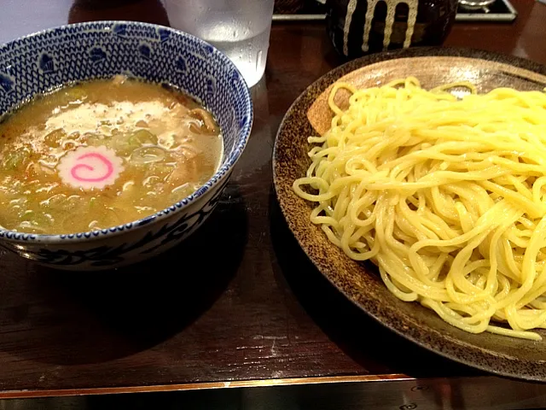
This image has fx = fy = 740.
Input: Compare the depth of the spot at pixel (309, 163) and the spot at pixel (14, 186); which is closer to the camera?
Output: The spot at pixel (14, 186).
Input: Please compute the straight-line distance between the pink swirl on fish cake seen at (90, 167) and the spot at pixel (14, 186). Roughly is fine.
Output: Approximately 5 cm.
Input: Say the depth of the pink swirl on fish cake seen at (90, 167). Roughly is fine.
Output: Approximately 47 cm.
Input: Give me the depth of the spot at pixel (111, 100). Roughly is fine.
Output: Approximately 52 cm.
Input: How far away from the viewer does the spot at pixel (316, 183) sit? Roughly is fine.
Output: Approximately 54 cm.
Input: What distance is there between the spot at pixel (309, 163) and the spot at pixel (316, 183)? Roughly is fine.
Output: Approximately 3 cm.
